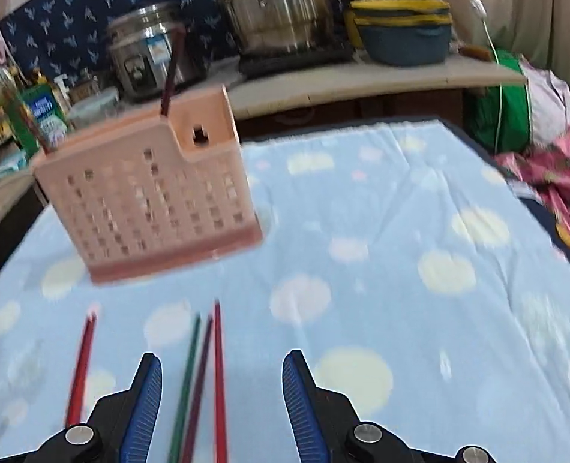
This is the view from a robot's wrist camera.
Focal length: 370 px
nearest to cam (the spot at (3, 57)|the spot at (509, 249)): spot at (509, 249)
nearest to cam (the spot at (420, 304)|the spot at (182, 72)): spot at (420, 304)
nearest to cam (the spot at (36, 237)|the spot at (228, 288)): spot at (228, 288)
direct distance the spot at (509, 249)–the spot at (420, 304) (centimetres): 11.3
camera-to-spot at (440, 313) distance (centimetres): 25.5
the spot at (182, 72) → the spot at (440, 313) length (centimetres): 91.2
